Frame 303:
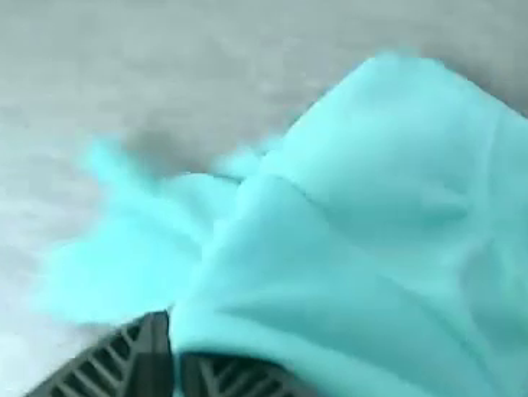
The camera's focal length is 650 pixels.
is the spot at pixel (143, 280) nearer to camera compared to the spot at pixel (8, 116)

yes

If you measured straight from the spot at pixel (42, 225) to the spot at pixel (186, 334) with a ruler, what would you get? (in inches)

9.2 in

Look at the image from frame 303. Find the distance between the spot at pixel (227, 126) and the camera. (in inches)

12.5 in

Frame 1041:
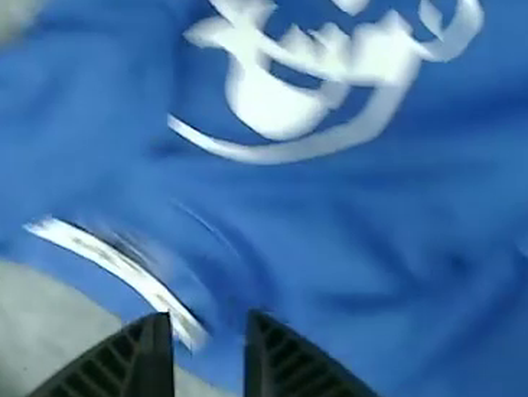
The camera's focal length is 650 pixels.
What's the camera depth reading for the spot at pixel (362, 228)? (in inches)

10.4 in

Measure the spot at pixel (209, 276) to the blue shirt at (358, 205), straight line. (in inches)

2.6 in

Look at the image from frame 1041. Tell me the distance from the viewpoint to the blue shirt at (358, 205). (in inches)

10.4 in

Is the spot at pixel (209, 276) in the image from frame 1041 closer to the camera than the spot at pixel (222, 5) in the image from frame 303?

yes

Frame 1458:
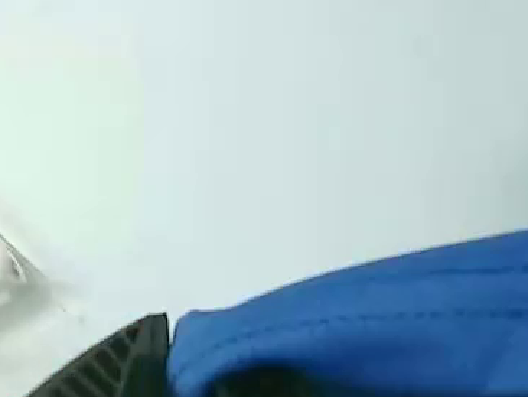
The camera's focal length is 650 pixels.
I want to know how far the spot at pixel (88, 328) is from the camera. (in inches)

24.4 in

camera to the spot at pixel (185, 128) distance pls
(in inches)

20.0 in

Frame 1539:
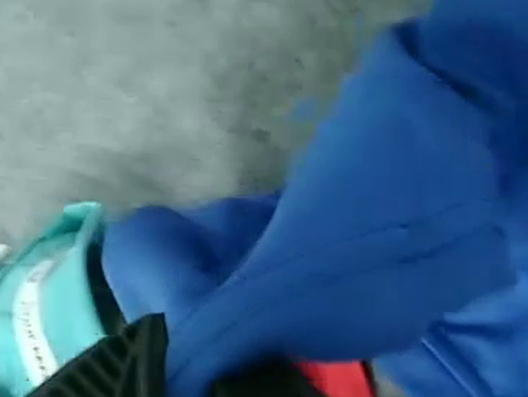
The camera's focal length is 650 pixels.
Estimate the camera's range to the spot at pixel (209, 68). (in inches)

10.7 in

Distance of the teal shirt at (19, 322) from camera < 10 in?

yes

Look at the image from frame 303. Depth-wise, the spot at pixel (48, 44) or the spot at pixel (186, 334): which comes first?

the spot at pixel (186, 334)

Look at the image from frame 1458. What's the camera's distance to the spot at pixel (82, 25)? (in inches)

18.4 in

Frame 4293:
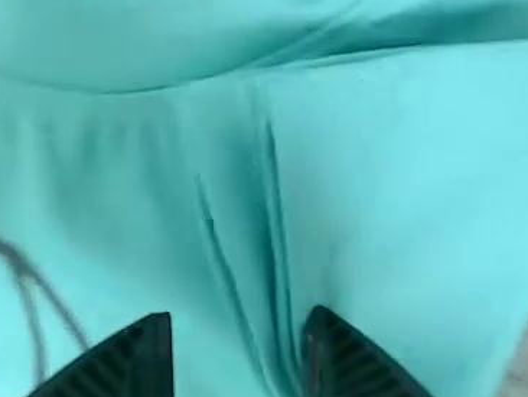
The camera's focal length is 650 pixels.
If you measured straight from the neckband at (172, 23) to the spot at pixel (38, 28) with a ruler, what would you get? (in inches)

1.2 in

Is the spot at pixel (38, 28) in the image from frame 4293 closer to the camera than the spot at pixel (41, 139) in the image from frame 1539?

yes

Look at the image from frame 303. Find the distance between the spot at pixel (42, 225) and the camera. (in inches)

12.9 in

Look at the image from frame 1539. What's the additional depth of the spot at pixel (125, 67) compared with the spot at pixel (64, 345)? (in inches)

3.0 in

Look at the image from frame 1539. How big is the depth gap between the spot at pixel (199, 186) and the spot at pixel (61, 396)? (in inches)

6.9 in

